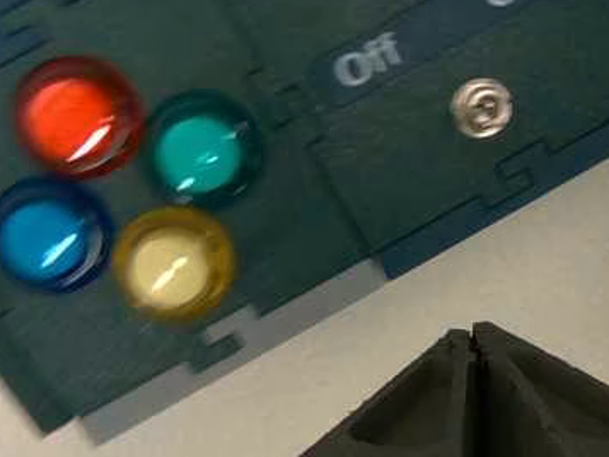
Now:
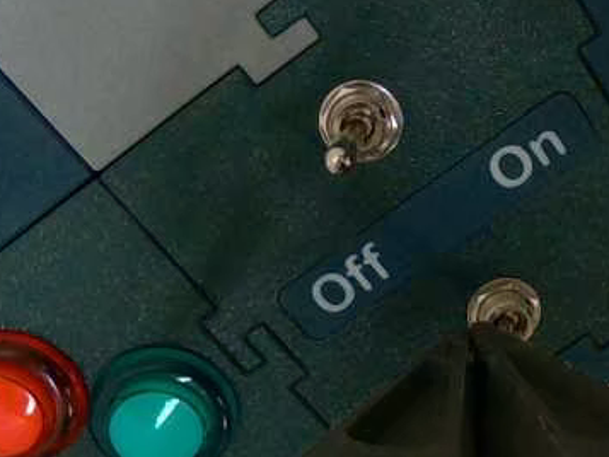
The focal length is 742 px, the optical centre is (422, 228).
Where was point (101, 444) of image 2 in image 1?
[146, 169]
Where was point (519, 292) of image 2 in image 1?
[495, 90]
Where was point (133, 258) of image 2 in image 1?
[205, 12]
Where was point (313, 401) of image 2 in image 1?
[324, 162]
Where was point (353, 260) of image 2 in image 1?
[373, 44]
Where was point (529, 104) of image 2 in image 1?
out of view
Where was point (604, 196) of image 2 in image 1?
[565, 26]
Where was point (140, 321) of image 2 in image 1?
[199, 67]
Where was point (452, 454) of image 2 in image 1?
on the gripper
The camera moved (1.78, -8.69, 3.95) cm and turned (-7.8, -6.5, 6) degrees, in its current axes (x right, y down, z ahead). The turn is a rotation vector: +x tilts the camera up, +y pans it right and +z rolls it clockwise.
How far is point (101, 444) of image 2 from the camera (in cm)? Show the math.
In image 1: (146, 169)
Lens distortion: small
With the camera's turn undone = (146, 169) rotated by (7.8, 6.5, -6) degrees = (225, 94)
Shift in y = 94 - 444 = -350 px
Pixels from centre = 94 - 228 = -134 px
Depth = (focal length · move down - pixels from centre · move ahead) / shift = (742 · (-8.69) - (-134) · 3.95) / (-350) = (-6447.98 - (-529.3)) / (-350) = -5918.68 / (-350) = 16.9 cm
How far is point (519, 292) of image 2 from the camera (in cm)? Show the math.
In image 1: (495, 90)
Lens distortion: small
With the camera's turn undone = (495, 90) rotated by (7.8, 6.5, -6) degrees = (564, -33)
Shift in y = -33 - 292 = -325 px
Pixels from centre = -33 - 228 = -261 px
Depth = (focal length · move down - pixels from centre · move ahead) / shift = (742 · (-8.69) - (-261) · 3.95) / (-325) = (-6447.98 - (-1030.95)) / (-325) = -5417.03 / (-325) = 16.7 cm
